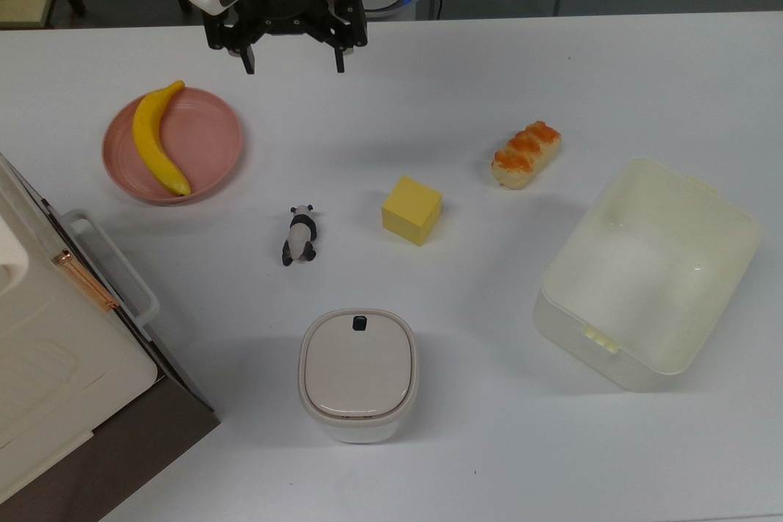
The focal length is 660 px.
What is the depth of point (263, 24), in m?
0.60
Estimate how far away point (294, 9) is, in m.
0.56
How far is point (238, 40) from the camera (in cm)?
63.1
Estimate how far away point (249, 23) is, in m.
0.63
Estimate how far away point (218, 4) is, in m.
0.49
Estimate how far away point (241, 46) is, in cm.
63.8
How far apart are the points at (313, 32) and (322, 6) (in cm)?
2.8
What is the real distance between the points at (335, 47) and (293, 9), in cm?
8.7
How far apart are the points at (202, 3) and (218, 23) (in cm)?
12.9
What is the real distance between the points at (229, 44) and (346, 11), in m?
0.13
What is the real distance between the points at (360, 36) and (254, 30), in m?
0.10
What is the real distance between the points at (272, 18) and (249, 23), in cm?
7.4
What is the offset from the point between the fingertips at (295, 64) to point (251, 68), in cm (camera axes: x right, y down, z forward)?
-4.2, 0.8, -1.5
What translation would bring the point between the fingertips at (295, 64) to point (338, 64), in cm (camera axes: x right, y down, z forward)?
4.7, 0.5, -1.5
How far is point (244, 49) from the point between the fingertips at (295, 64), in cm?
5.8
